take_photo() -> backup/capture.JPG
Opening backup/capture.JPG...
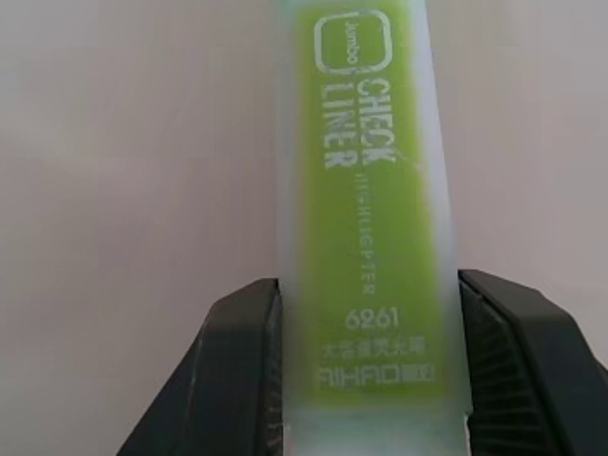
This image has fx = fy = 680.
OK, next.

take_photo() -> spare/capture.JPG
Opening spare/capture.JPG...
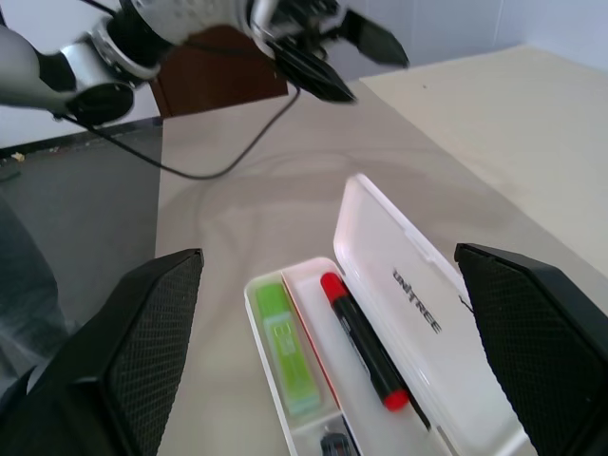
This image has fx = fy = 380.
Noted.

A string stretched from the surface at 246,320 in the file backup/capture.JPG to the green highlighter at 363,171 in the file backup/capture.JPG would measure 2.7 centimeters.
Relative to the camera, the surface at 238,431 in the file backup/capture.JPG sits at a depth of 6.3 centimeters.
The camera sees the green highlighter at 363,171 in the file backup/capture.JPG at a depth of 9.1 centimeters.
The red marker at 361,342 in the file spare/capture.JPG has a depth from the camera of 27.3 centimeters.
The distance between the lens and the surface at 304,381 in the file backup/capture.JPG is 8.4 centimeters.
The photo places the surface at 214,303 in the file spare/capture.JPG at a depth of 34.6 centimeters.
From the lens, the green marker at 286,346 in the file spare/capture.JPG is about 28.1 centimeters away.
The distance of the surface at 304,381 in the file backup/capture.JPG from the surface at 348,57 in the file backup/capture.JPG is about 4.5 centimeters.
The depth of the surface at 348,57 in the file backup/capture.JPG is 9.6 centimeters.
